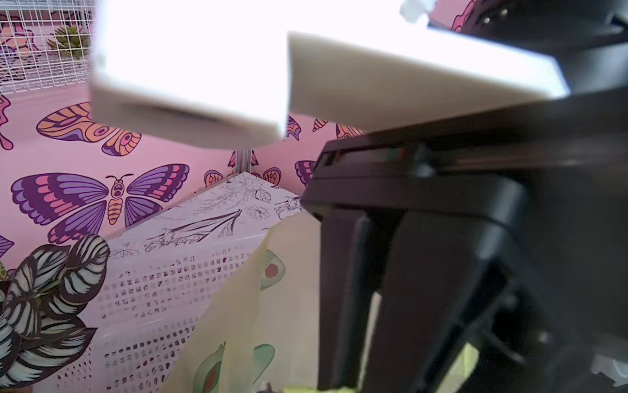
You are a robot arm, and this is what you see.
the point at (33, 301) distance to camera (cm) = 21.6
distance between the point at (33, 301) and the point at (41, 179) (cm) = 41.3
depth reading for the point at (564, 391) (cm) = 9.1
camera range to the point at (360, 359) (cm) = 9.3
the point at (41, 179) or the point at (104, 251) in front = point at (104, 251)
farther from lens, the point at (149, 333) or the point at (137, 196) = point at (137, 196)
the point at (564, 391) to the point at (360, 359) straight line (cm) = 5.2
